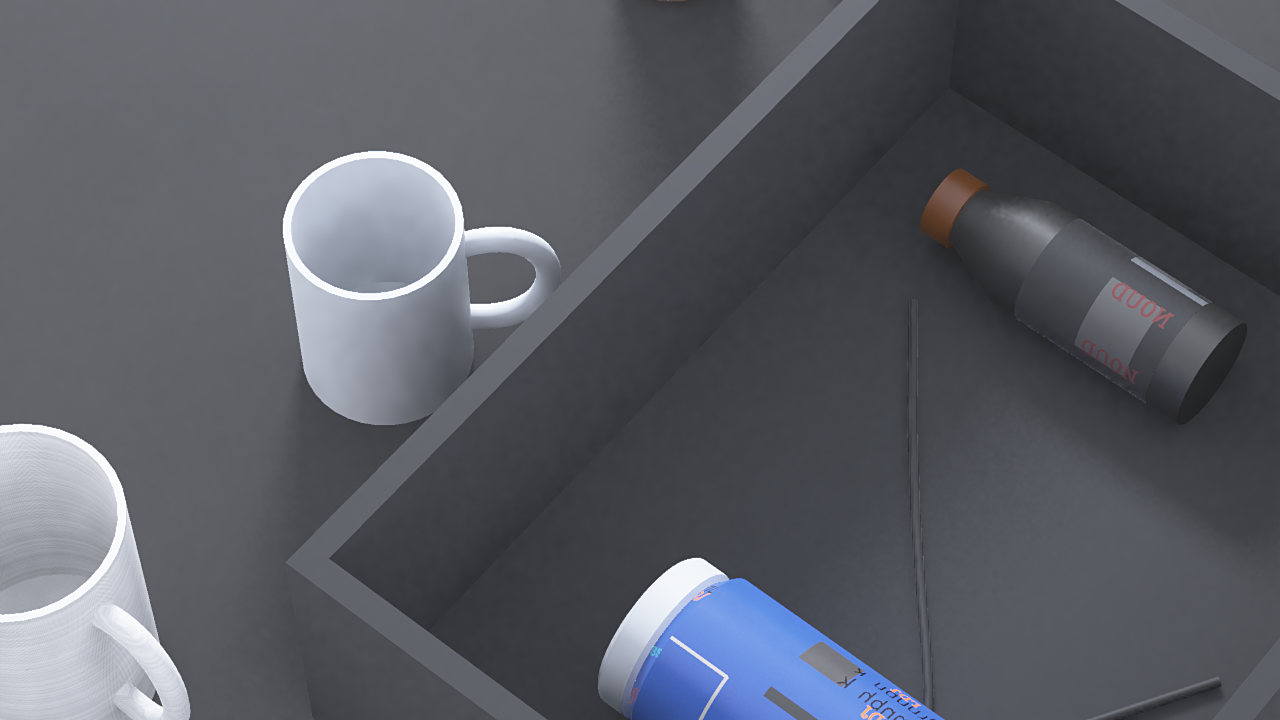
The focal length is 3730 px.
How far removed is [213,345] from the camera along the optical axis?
1.510m

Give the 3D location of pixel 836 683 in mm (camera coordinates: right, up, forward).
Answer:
(71, -116, 1339)

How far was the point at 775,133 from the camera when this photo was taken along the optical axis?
4.717 ft

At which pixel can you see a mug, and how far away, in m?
(388, 248), 1.500 m

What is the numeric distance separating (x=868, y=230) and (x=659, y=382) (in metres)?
0.116

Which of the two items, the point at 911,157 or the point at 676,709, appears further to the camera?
the point at 911,157

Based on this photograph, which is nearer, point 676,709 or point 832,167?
point 676,709

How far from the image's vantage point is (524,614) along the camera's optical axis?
1437mm

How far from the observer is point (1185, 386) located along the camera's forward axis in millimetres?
1446

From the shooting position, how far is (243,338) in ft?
4.959

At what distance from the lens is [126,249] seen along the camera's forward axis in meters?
1.535

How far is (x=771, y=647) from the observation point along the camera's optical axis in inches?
52.98

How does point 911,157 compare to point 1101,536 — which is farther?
point 911,157

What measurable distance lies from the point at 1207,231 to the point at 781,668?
11.80 inches

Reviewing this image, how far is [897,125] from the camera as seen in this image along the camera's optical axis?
5.069 feet

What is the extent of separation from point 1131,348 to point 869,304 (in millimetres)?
116

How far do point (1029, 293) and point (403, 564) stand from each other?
0.279 m

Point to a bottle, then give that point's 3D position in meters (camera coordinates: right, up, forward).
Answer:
(1088,294), at (0.176, 0.026, 1.461)

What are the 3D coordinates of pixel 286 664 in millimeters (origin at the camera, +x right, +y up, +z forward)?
(-136, -117, 1431)
